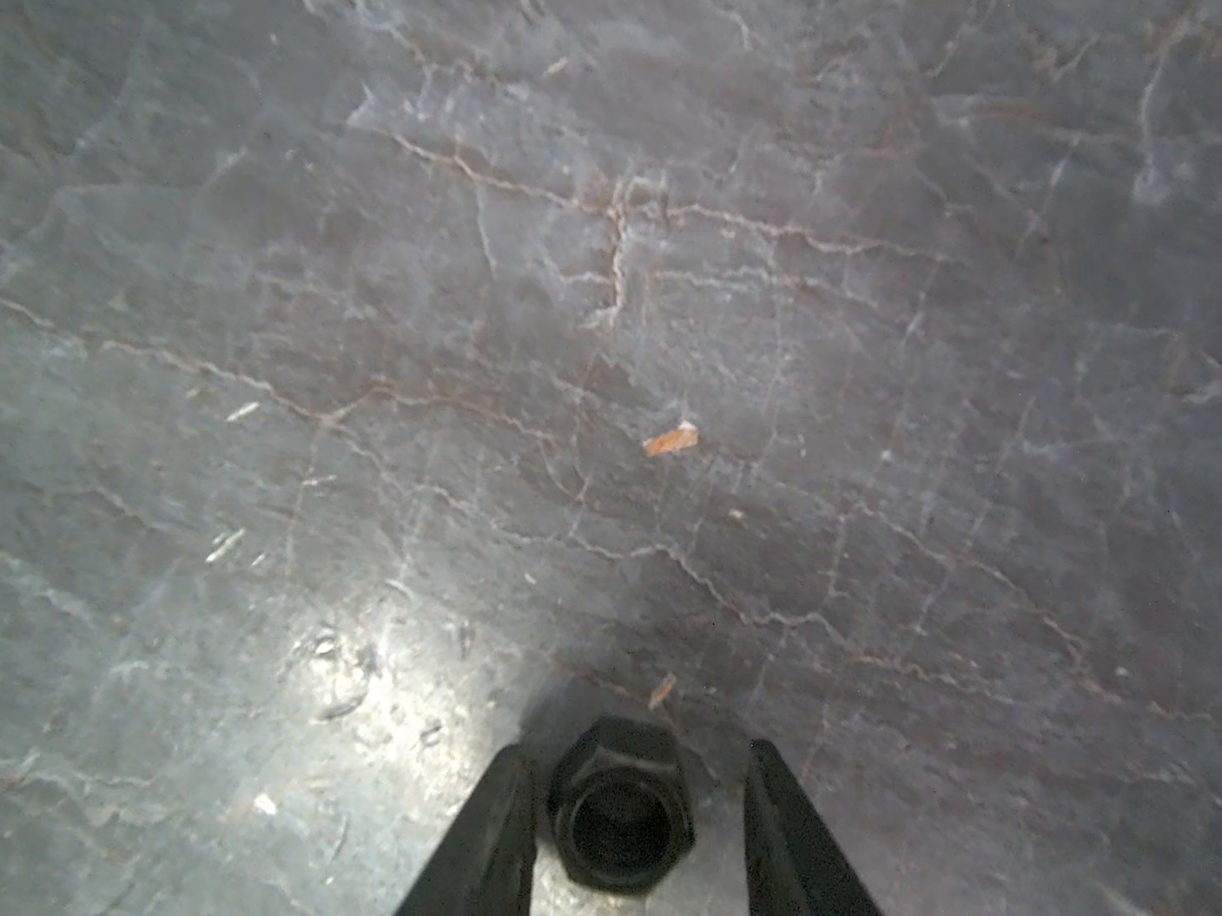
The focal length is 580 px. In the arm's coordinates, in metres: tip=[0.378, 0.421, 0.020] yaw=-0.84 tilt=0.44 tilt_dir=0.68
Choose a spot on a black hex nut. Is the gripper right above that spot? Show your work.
Black hex nut: at (622, 807)
Where the gripper would land: (645, 791)
Gap right in the image ~ -0.003 m
Gap up in the image ~ -0.002 m
Image right, in the arm's axes = (cos(yaw), sin(yaw)) = (cos(-0.84), sin(-0.84)) = (0.667, -0.745)
Image up, in the arm's axes = (-sin(yaw), cos(yaw)) = (0.745, 0.667)
Move = gap right * image right + gap up * image up = -0.003 * (0.667, -0.745) + (-0.002) * (0.745, 0.667) = (-0.003, 0.001) m
New position = tip + move = (0.378, 0.421) + (-0.003, 0.001) = (0.375, 0.422) m
Length of the move = sqrt((-0.003)**2 + 0.001**2) = 0.003 m
Lined up (within 0.02 m)? 0.003 < 0.02, so yes
